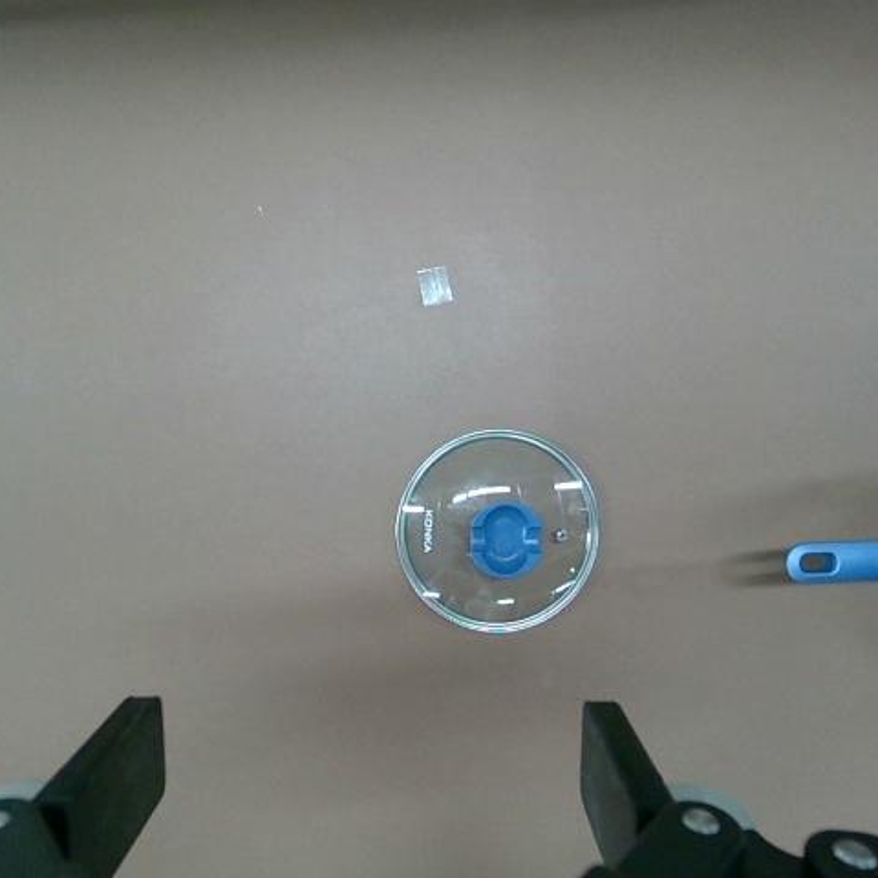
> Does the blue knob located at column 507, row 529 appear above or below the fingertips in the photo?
In the photo, the blue knob located at column 507, row 529 is above the fingertips.
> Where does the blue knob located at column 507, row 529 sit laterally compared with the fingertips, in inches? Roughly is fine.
3 in to the right or so.
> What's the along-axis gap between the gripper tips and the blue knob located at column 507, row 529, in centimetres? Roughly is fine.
The blue knob located at column 507, row 529 is 40 cm ahead.
